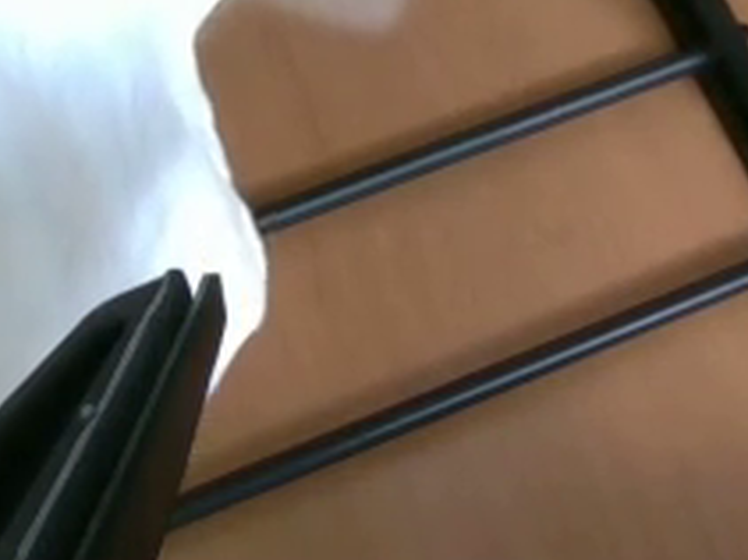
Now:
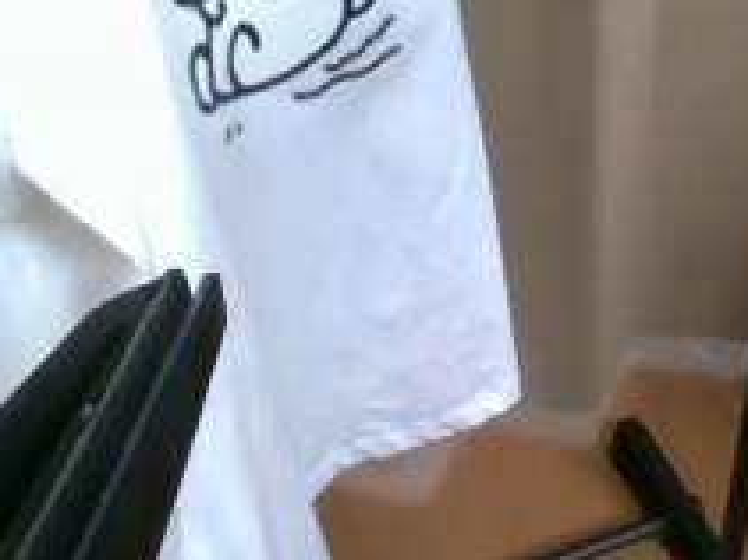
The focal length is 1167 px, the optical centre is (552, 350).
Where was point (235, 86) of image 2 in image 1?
out of view
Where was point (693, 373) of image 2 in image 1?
out of view
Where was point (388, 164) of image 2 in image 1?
out of view
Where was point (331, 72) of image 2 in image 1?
out of view
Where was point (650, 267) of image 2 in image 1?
out of view
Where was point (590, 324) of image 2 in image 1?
out of view
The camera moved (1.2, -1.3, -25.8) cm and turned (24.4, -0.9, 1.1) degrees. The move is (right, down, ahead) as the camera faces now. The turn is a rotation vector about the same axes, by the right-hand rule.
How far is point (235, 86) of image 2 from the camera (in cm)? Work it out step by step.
Same point in image 1: out of view, so can't triangulate
Depth ≈ 51.1 cm
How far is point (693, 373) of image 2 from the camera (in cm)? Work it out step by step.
Same point in image 1: out of view, so can't triangulate
Depth ≈ 125.8 cm
